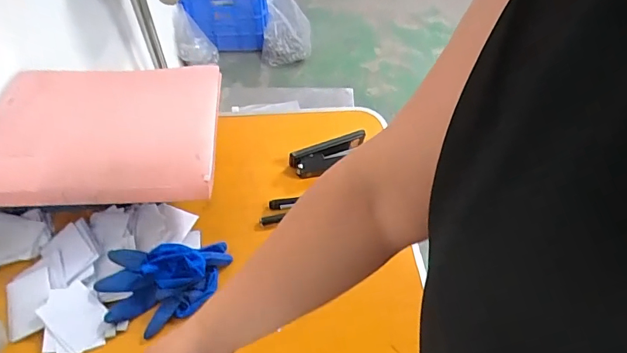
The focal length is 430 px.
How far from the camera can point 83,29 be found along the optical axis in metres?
1.081

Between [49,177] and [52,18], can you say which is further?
[52,18]

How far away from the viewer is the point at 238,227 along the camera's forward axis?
0.621 meters

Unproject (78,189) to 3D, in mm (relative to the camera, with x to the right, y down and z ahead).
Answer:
(-284, 16, 516)

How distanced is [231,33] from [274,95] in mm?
376

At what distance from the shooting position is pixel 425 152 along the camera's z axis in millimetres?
287

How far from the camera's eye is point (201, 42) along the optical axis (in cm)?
161.4

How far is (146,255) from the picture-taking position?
548 millimetres

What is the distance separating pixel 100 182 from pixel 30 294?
6.46 inches

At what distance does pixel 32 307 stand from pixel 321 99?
1.170 m

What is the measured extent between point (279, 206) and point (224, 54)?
1.294 metres

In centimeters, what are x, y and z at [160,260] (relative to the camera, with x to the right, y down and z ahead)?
(-19.1, 10.5, 53.6)

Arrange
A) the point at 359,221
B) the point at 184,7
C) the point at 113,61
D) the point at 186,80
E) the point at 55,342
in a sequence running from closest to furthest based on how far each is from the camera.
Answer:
the point at 359,221 < the point at 55,342 < the point at 186,80 < the point at 113,61 < the point at 184,7

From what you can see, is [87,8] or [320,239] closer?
[320,239]

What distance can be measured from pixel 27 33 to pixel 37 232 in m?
0.773

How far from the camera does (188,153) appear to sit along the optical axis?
57.4 cm

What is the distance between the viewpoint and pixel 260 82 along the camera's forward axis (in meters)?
1.763

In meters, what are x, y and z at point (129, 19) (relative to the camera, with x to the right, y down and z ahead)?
(-0.449, -0.383, 1.035)

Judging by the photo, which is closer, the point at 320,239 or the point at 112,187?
the point at 320,239

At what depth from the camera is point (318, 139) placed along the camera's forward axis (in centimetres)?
77.5

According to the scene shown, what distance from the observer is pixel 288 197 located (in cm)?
65.2

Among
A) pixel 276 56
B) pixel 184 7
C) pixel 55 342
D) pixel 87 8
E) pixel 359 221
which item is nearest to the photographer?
pixel 359 221

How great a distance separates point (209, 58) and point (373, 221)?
153.6 cm
